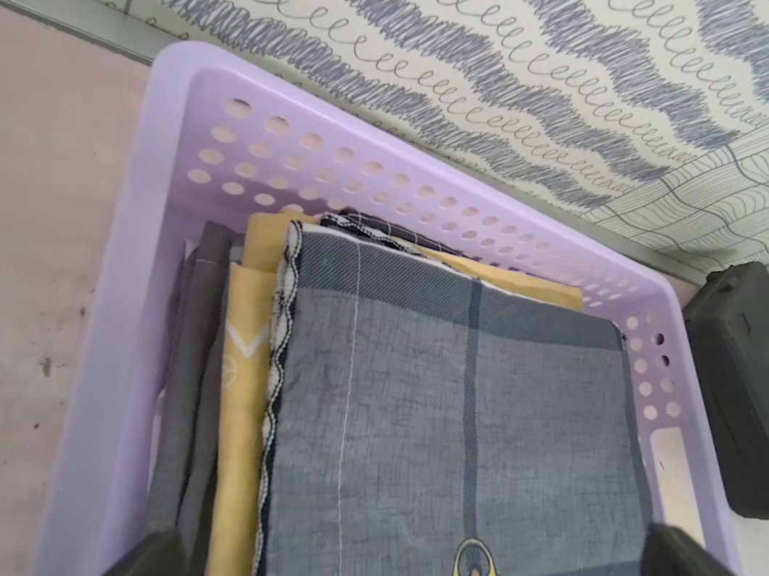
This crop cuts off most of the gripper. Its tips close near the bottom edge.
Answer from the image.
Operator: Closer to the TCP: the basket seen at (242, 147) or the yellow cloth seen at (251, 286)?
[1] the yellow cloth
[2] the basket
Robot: 1
